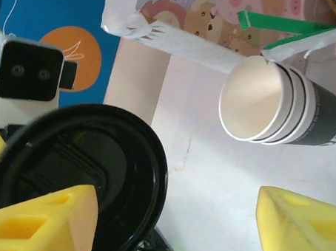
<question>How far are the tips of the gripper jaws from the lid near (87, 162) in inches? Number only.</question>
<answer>2.8</answer>
